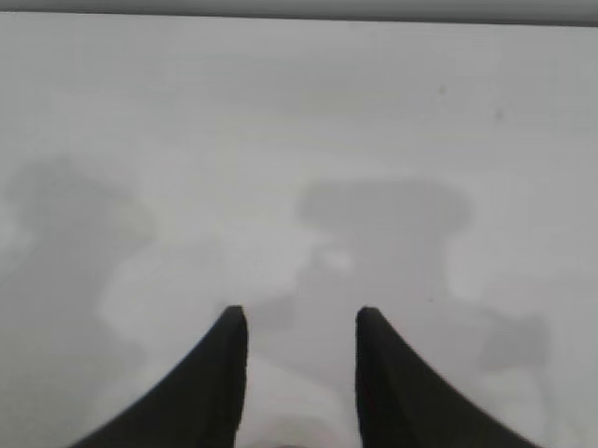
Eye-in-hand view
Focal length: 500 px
1. what is distance of the spot at pixel (399,174) to the camera
A rough figure will do. Tell me briefly.
From the viewpoint of this photo, the spot at pixel (399,174) is 12 in away.
2. what is distance of the spot at pixel (34,118) to the camera
A rough figure will do. Tell me briefly.
From the viewpoint of this photo, the spot at pixel (34,118) is 14 in away.
3. what is distance of the spot at pixel (214,290) to the camera
A rough figure will do. Tell me briefly.
From the viewpoint of this photo, the spot at pixel (214,290) is 12 in away.
4. what is distance of the spot at pixel (474,331) to the camera
A rough figure will do. Tell me briefly.
From the viewpoint of this photo, the spot at pixel (474,331) is 11 in away.
5. what is distance of the spot at pixel (377,235) to the camera
A rough figure will do. Tell me briefly.
From the viewpoint of this photo, the spot at pixel (377,235) is 11 in away.
